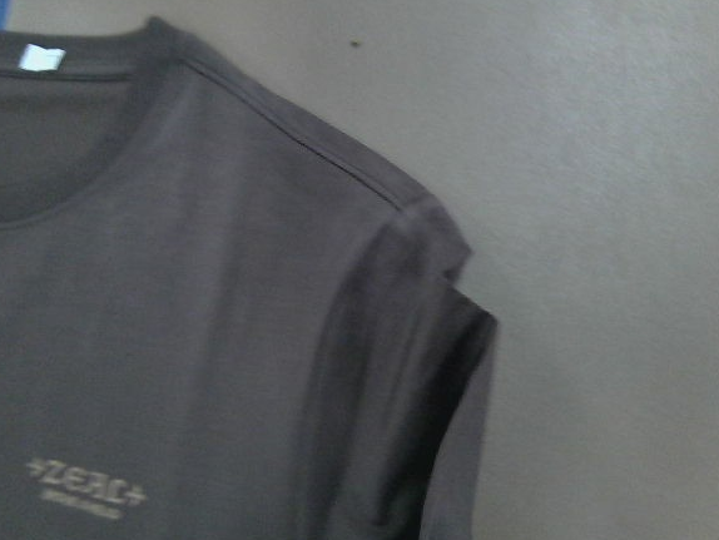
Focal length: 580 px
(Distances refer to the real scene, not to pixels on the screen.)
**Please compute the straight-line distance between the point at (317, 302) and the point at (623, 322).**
12.3 cm

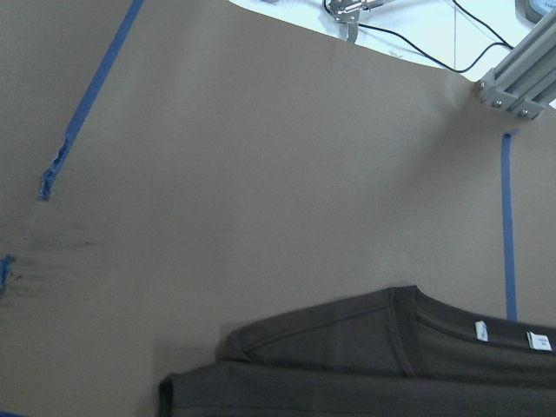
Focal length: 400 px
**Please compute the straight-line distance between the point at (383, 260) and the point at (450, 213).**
8.8 cm

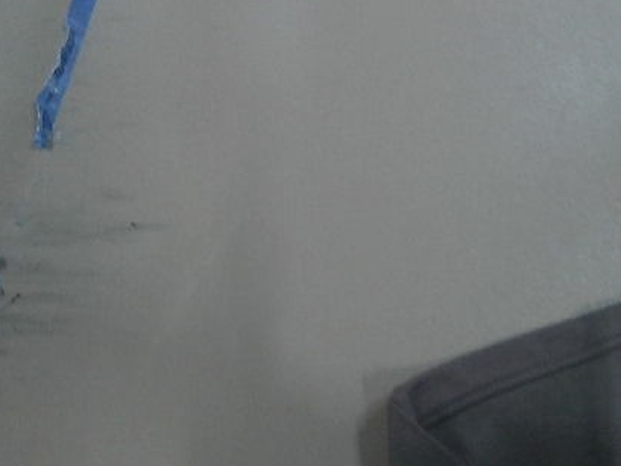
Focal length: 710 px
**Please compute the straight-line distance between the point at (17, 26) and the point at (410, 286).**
19.3 cm

